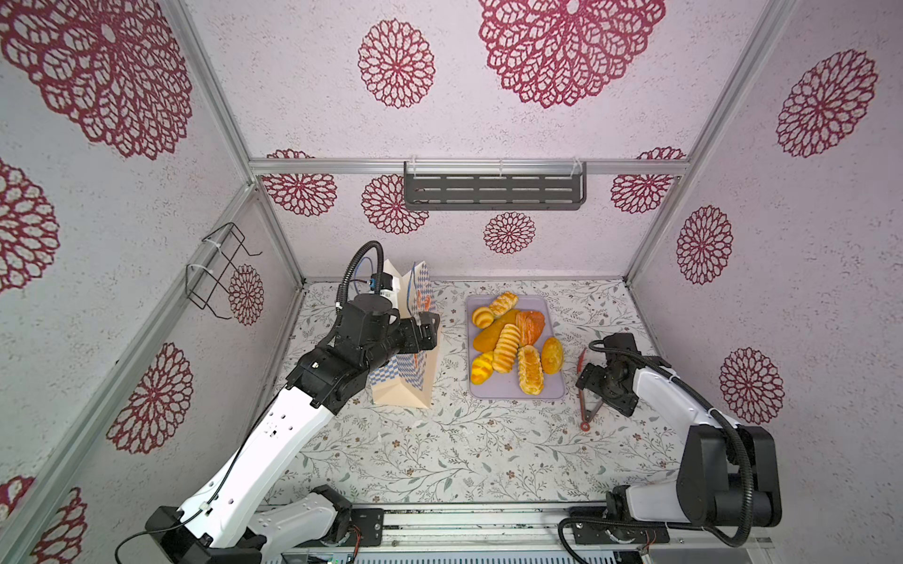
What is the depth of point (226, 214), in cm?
87.3
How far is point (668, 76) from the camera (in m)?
0.805
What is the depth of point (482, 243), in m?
1.181
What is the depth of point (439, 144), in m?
0.919
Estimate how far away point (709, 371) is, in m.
0.917
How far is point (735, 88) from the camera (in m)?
0.795
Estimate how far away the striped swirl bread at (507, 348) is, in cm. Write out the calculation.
True size ≈ 14.6 cm
Opposite edges: (500, 373), (514, 324)
Size in pixels = √((514 - 500)² + (373 - 324)²) = 51 px
Focal length ≈ 350 px
Depth = focal length × true size / size in pixels = 350 × 14.6 / 51 = 100.2 cm
